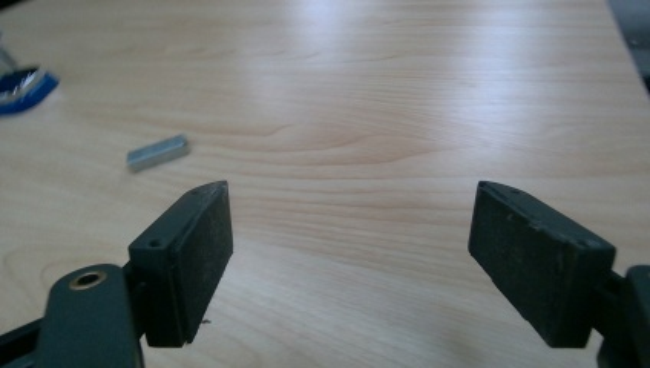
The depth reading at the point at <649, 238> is thirteen centimetres.
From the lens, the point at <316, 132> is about twenty-one centimetres away.
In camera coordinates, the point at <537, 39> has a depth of twenty-five centimetres.
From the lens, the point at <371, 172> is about eighteen centimetres away.
